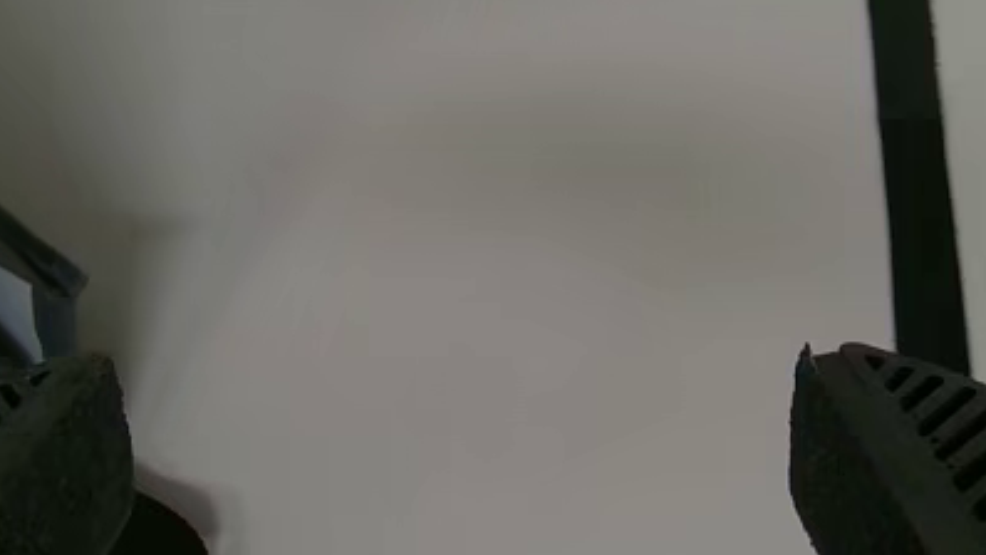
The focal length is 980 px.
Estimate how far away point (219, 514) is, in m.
0.346
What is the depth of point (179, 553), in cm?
34.1
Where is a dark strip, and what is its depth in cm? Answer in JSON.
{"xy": [927, 286], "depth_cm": 28.0}
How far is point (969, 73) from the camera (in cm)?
29.2
